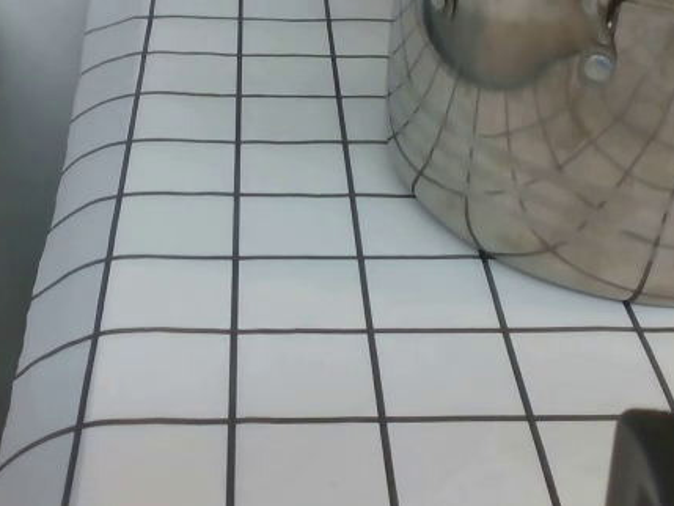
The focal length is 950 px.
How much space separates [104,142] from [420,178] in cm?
15.2

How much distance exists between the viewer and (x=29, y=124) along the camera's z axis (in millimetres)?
625

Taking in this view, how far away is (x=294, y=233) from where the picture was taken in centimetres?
38.5

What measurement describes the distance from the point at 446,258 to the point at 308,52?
17.6 centimetres

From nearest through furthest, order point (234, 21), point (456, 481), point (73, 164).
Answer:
point (456, 481), point (73, 164), point (234, 21)

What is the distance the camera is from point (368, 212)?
397mm

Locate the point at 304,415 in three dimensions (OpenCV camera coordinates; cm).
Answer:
(-1.1, 5.4, 31.5)

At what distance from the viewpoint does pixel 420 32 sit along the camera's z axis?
0.351m

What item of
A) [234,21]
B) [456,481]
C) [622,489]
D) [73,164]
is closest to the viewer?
[622,489]

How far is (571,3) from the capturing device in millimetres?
285

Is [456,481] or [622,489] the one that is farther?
[456,481]

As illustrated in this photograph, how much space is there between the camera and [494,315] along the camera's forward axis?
0.352m

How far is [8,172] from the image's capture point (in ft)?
2.117

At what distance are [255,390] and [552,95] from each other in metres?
0.139

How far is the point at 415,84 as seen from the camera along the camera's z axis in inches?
14.31

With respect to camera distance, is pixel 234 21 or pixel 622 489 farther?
pixel 234 21

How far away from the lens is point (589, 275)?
1.154 feet

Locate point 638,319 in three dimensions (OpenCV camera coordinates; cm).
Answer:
(11.0, 2.4, 35.2)

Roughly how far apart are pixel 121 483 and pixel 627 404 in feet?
0.549

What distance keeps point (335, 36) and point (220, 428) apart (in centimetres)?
27.4

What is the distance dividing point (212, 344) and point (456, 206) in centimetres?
10.9

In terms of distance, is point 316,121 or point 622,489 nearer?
point 622,489

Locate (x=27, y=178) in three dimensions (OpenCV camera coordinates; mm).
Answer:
(-213, -51, 649)
